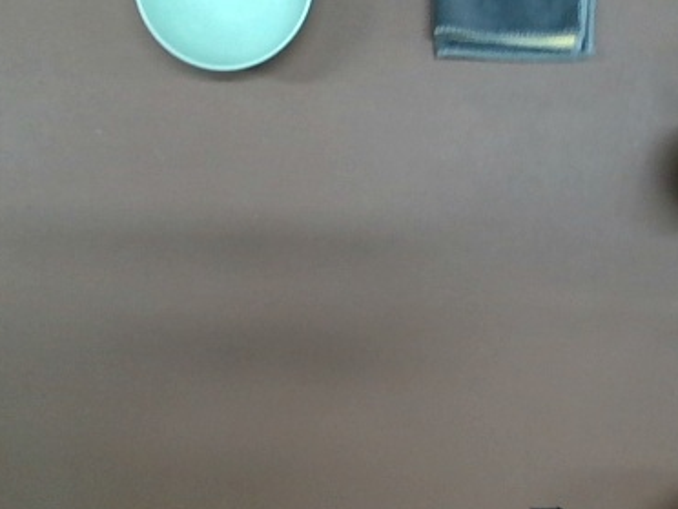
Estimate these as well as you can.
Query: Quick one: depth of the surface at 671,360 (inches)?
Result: 22.2 in
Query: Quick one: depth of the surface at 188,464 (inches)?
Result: 24.7 in
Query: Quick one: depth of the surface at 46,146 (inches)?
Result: 24.0 in
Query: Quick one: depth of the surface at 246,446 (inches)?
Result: 24.3 in
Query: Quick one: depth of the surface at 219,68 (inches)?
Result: 21.0 in
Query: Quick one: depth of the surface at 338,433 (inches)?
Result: 23.9 in
